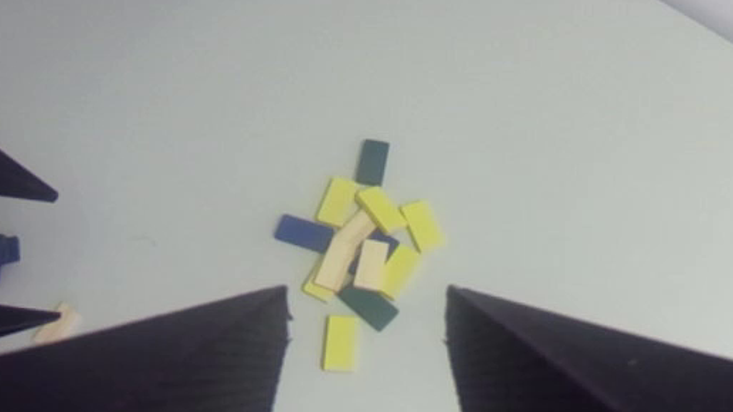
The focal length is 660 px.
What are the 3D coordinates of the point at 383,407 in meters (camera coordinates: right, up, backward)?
(0.011, -0.140, -0.441)

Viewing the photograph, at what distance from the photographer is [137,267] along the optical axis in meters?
0.48

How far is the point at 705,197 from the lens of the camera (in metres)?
0.54

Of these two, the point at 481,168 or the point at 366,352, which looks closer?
the point at 366,352

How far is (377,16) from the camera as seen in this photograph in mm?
628

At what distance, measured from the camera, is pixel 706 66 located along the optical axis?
617 mm

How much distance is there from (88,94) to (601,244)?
47.5 cm

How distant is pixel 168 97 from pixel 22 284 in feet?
0.70

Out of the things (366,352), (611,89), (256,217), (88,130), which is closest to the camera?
(366,352)

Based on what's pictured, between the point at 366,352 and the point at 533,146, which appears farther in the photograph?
the point at 533,146

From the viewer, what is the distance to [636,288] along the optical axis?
0.49 metres

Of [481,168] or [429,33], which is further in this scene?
[429,33]

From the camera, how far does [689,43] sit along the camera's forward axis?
631mm

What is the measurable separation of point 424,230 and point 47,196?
278 mm

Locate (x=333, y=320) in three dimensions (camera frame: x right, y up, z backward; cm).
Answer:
(-2.4, -8.2, -46.7)

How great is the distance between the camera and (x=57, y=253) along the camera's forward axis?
1.593ft

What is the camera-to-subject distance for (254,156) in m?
0.54

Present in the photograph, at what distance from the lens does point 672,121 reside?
57.5cm

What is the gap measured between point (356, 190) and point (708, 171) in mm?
326

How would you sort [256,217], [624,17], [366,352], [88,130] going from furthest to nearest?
1. [624,17]
2. [88,130]
3. [256,217]
4. [366,352]

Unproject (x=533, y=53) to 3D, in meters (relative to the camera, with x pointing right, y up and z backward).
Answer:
(0.163, 0.147, -0.611)

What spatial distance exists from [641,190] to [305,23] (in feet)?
1.16

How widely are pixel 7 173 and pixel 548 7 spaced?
1.767ft
